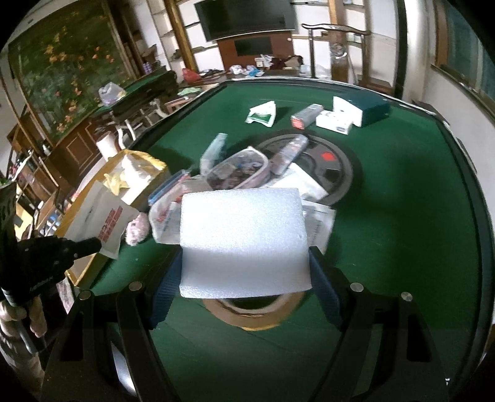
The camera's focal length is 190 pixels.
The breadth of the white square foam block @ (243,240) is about 8 cm.
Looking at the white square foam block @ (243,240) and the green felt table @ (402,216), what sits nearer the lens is the white square foam block.
